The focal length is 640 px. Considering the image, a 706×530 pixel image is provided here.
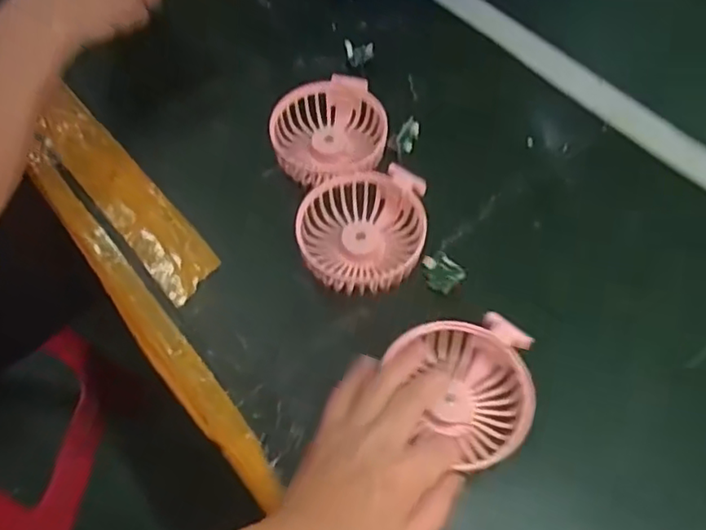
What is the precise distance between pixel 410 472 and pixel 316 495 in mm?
50

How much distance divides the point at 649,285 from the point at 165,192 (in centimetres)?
36.1

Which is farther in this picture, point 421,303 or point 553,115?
point 553,115

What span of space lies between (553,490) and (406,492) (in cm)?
10.6

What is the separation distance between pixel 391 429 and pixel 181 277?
191 millimetres

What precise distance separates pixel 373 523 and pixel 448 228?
23.2 centimetres

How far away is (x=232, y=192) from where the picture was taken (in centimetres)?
48.4

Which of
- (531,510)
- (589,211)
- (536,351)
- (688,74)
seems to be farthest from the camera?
(688,74)

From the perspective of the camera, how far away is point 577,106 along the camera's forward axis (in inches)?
21.05

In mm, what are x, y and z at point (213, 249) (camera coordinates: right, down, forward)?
(-103, -11, 470)

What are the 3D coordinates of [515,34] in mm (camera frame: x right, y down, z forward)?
(149, -212, 586)

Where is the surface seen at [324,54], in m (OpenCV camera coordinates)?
(-0.026, -0.191, 0.578)

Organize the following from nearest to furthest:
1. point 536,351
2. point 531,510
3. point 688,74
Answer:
point 531,510 < point 536,351 < point 688,74

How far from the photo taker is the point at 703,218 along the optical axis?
466 mm

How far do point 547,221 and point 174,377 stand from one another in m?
0.291

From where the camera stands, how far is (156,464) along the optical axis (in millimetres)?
1177

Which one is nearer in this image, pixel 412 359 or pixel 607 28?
pixel 412 359

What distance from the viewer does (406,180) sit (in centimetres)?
45.7

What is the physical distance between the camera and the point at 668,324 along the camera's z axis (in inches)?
16.66

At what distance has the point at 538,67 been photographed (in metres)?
0.552

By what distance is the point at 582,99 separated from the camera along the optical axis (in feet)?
1.768

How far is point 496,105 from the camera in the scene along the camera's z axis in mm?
537

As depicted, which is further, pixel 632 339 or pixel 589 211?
pixel 589 211
